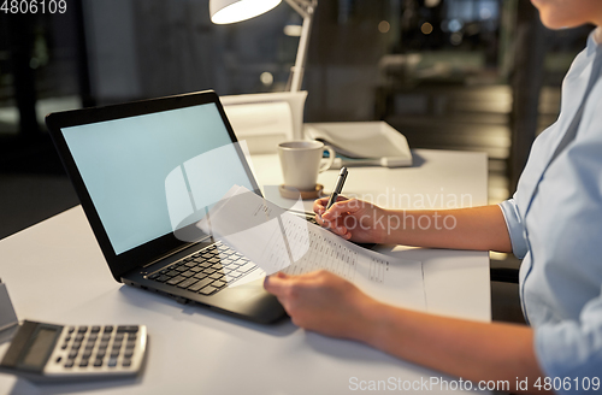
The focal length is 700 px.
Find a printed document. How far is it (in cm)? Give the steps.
Location: (308, 249)
Edge pixels: (210, 211), (424, 293)
Span in the image = sqrt((424 - 210)^2 + (293 - 211)^2) = 229 px
Actual span ≈ 32.1 cm
Depth = focal length * actual span / span in the image = 700 * 32.1 / 229 = 98.1 cm
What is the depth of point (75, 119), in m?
0.946
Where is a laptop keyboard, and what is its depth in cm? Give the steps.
Location: (206, 270)
Edge pixels: (148, 278), (254, 264)
Span in the image = sqrt((254 - 148)^2 + (278 - 264)^2) = 107 px
Actual span ≈ 14.6 cm
Depth = focal length * actual span / span in the image = 700 * 14.6 / 107 = 95.5 cm
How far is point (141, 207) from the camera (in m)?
0.994
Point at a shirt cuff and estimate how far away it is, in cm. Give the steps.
Location: (514, 228)
Edge pixels: (507, 200), (521, 258)
Span in the image = sqrt((521 - 507)^2 + (258 - 200)^2) = 60 px
Actual span ≈ 9.1 cm
Depth = focal length * actual span / span in the image = 700 * 9.1 / 60 = 106.2 cm
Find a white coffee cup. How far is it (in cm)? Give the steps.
Location: (304, 163)
Edge pixels: (284, 178), (328, 146)
Span in the image = sqrt((328 - 284)^2 + (178 - 146)^2) = 54 px
Actual span ≈ 10.4 cm
Depth = focal length * actual span / span in the image = 700 * 10.4 / 54 = 134.8 cm
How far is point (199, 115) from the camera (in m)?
1.146
